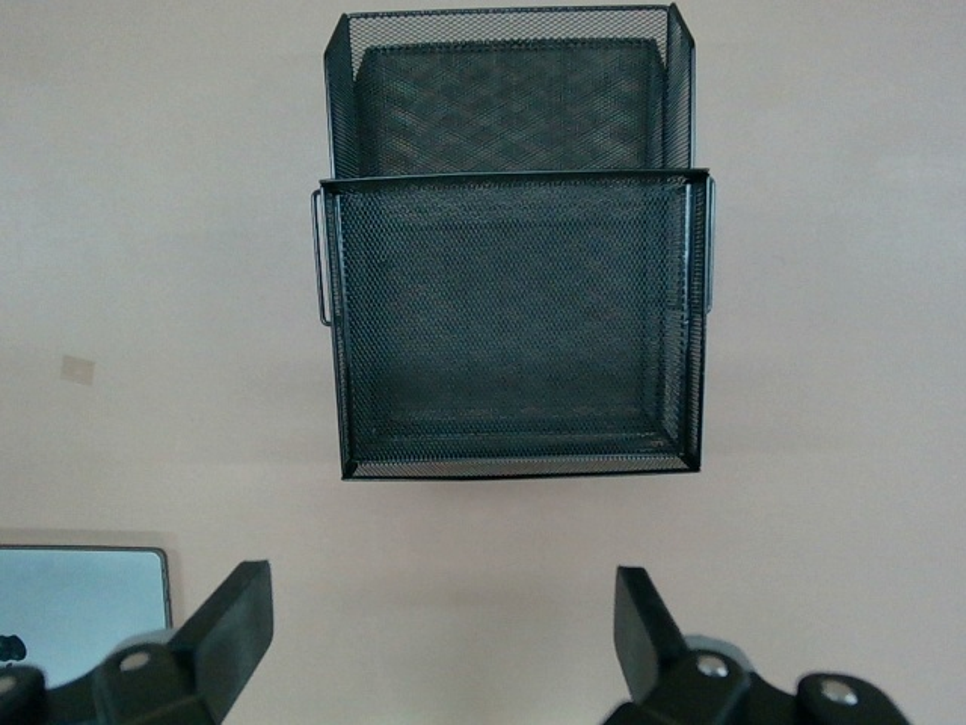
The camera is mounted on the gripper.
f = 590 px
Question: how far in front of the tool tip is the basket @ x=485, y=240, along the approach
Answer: 369 mm more.

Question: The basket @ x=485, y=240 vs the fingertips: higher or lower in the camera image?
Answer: The basket @ x=485, y=240 is higher in the camera image.

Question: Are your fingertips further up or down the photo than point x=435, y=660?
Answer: The fingertips are further up in the photo.

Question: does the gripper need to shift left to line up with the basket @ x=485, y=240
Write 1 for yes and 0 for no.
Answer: 0

